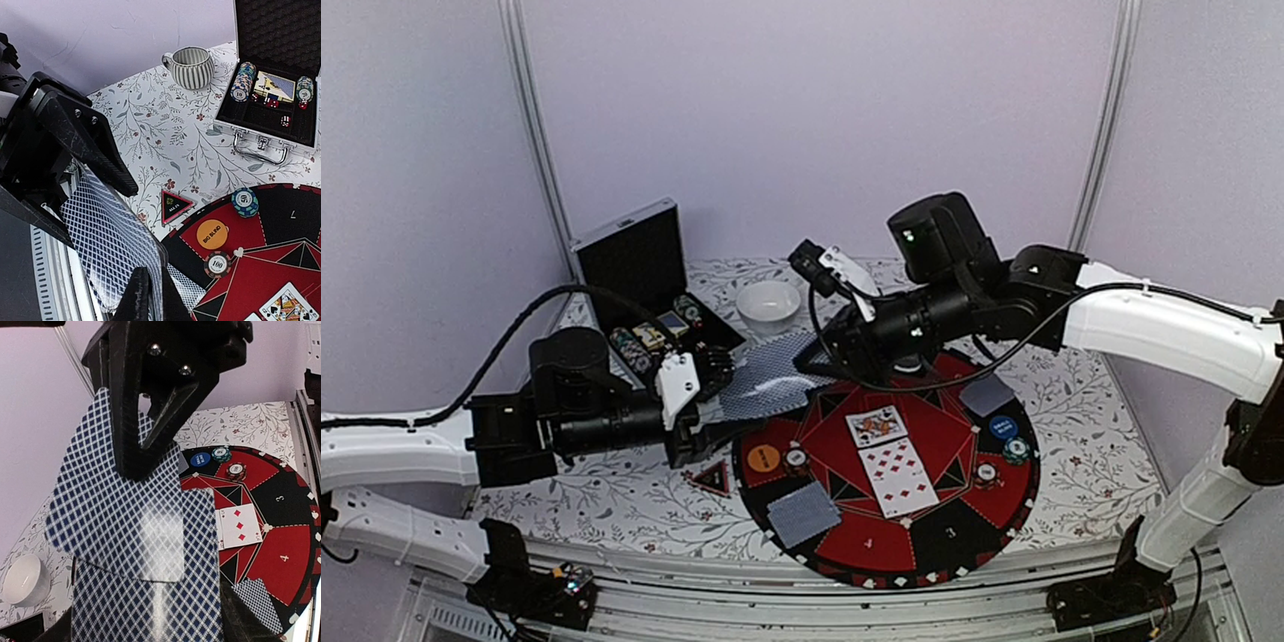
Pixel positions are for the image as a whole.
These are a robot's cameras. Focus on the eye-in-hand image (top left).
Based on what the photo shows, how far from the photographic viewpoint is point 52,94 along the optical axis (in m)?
0.124

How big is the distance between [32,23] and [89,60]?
0.200 meters

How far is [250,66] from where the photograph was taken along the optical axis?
1.519 ft

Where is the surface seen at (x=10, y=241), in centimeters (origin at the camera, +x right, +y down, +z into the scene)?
(-32.8, 18.1, 40.5)

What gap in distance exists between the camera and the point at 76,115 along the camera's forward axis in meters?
0.134

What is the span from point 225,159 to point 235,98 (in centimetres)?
14.7

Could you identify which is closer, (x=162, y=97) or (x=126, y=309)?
(x=126, y=309)

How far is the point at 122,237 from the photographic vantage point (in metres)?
0.104

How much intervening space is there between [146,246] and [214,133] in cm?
38.0

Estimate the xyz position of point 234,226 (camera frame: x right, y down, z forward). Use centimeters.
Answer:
(11.8, 10.6, 34.1)

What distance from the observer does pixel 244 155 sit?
404mm

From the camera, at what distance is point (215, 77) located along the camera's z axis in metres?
0.527

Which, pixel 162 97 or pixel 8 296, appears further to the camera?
pixel 162 97

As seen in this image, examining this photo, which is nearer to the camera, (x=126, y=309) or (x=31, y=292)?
(x=126, y=309)

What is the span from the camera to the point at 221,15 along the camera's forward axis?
0.586 metres

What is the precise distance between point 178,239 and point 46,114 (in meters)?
0.291

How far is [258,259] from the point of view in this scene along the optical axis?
1.001 feet
